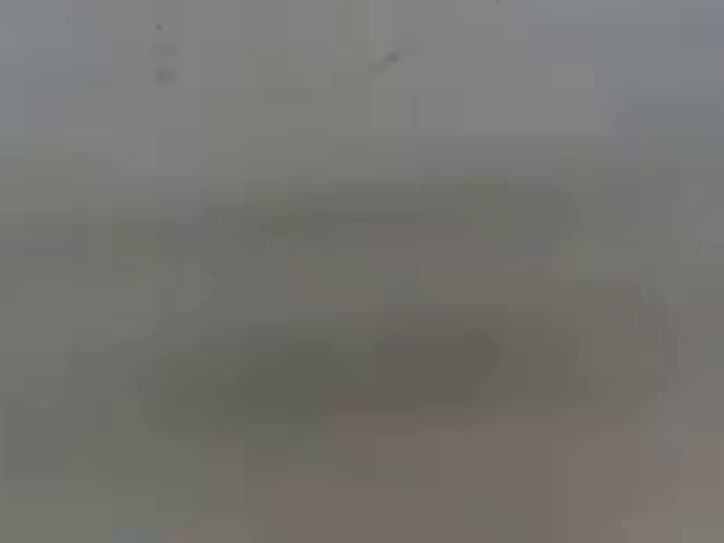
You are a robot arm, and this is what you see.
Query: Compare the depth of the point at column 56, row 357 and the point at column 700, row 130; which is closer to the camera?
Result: The point at column 700, row 130.
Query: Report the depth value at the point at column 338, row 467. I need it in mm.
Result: 655 millimetres.
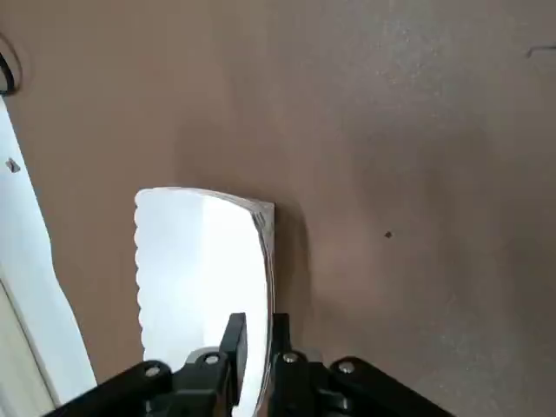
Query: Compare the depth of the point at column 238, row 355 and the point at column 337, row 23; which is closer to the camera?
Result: The point at column 238, row 355.
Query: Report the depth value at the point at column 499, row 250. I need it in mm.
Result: 145 millimetres.
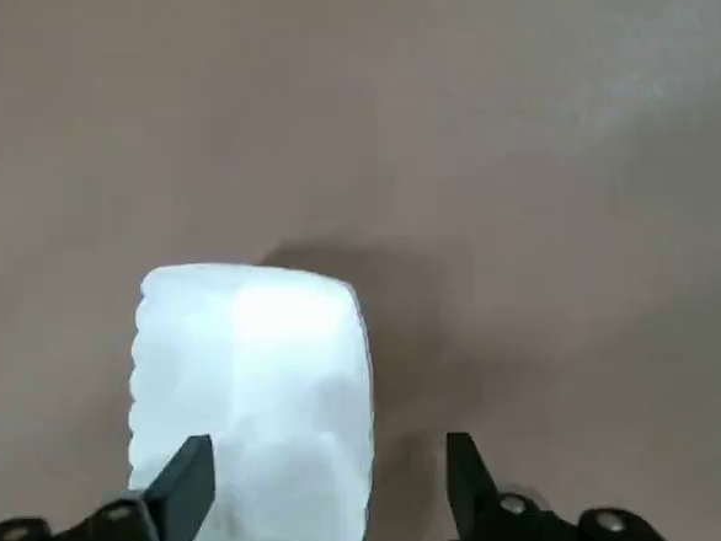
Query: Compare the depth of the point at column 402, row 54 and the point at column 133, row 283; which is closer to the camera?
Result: The point at column 402, row 54.
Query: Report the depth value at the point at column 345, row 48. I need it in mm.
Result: 187 millimetres.
